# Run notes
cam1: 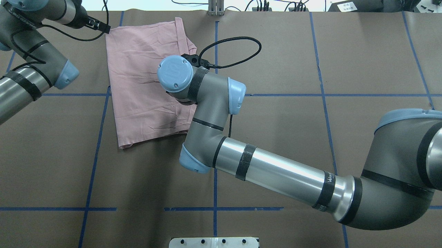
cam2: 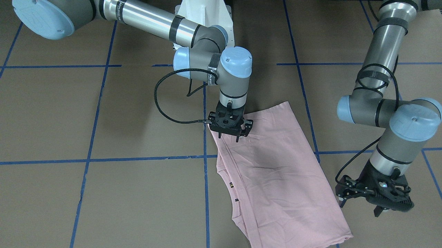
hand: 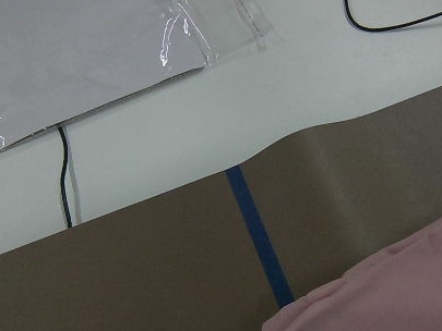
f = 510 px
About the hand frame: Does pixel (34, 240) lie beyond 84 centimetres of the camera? Nope
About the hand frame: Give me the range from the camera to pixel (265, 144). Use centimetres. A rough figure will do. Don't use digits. Forty-seven centimetres
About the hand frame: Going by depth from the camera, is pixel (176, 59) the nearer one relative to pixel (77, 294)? Nope
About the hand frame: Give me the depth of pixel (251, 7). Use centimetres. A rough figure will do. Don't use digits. Fifty-seven centimetres
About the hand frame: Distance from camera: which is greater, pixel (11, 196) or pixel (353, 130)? Pixel (11, 196)
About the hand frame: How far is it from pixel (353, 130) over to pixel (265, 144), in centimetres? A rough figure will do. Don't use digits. Fourteen centimetres
